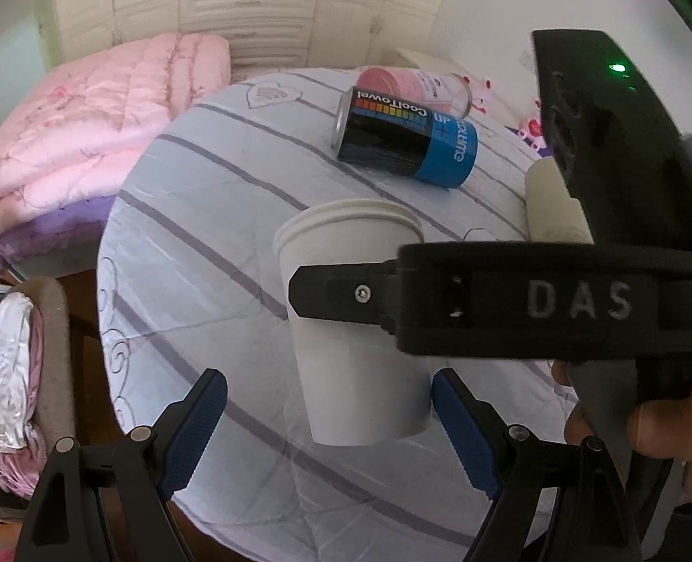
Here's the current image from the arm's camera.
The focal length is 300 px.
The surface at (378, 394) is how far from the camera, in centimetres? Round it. 10 centimetres.
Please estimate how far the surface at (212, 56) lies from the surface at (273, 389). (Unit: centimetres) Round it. 121 centimetres.
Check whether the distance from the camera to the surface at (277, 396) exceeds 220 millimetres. No.
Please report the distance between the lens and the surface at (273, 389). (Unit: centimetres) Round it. 14 centimetres.
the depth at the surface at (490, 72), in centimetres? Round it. 115 centimetres.
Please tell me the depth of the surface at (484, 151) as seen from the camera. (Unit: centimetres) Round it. 31 centimetres.
